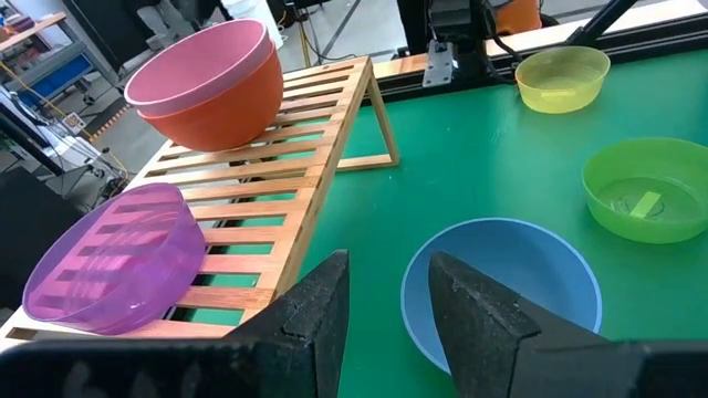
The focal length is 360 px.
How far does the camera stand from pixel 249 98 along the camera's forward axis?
0.33m

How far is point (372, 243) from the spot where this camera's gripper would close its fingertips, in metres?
0.35

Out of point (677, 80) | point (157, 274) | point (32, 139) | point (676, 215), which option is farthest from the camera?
point (32, 139)

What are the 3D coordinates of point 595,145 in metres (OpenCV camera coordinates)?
(0.305, -0.073, 0.454)

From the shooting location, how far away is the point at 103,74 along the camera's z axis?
470.0 centimetres

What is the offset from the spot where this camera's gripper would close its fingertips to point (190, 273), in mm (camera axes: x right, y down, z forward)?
(-131, 33, 150)

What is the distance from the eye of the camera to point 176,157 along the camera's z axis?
0.42m

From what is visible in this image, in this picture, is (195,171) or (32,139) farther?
(32,139)

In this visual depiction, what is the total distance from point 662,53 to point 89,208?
331.5 cm

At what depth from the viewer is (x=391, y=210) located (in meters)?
0.49

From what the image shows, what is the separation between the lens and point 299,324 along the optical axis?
0.206 feet

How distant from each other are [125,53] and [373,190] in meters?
5.78

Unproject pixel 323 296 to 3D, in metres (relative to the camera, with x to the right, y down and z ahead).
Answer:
(-0.007, 0.019, 0.074)

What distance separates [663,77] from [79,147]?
394.1cm

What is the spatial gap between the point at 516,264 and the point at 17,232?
2.60 metres

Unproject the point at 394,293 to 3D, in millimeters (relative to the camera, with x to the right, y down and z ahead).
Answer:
(42, 102, 403)

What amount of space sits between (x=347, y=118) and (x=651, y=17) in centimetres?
61.5

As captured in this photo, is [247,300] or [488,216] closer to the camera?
[247,300]

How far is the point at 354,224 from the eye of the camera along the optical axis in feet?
1.62

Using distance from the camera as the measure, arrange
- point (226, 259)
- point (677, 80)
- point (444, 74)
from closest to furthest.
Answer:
point (226, 259) < point (677, 80) < point (444, 74)

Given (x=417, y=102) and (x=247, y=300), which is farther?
(x=417, y=102)

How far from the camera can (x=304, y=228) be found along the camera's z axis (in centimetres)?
27.4

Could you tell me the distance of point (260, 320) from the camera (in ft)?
0.21

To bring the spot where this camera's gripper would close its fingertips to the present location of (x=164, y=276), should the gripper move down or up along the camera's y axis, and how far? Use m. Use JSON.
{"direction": "down", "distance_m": 0.031}

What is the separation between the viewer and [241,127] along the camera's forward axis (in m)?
0.35

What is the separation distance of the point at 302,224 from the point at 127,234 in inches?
6.01

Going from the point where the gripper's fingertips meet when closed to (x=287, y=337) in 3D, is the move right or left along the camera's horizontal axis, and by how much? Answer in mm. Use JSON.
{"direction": "left", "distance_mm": 21}
